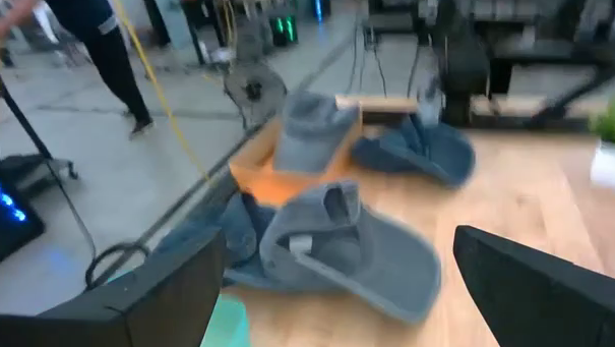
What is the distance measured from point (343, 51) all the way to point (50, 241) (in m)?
3.934

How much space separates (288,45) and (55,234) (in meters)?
4.168

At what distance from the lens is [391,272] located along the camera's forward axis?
421 millimetres

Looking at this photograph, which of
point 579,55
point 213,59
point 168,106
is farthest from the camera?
point 213,59

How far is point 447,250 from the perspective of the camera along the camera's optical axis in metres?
0.440

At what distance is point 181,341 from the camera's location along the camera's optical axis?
7.8 cm

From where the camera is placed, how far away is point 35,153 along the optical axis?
2.654m

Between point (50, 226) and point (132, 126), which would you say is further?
point (132, 126)

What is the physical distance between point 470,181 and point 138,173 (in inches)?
99.82

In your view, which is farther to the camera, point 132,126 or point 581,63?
point 132,126

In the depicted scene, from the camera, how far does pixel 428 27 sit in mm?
377

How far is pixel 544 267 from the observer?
73 millimetres

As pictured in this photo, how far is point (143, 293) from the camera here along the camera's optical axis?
6.4cm

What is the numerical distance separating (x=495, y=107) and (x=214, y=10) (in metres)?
4.670

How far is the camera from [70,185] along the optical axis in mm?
2491

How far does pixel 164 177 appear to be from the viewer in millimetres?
2430

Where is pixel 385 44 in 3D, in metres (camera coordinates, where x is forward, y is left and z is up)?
(1.160, -0.274, 0.452)

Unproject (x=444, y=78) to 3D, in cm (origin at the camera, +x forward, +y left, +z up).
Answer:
(65.4, -27.1, 18.7)

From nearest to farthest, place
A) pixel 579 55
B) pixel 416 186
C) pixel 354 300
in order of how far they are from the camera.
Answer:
1. pixel 354 300
2. pixel 416 186
3. pixel 579 55

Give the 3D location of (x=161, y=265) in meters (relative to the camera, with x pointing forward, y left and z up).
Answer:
(0.078, 0.035, -0.022)

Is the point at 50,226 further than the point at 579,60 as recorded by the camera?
Yes

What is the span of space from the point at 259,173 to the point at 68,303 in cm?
49.2

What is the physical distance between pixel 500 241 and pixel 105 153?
3.378 metres
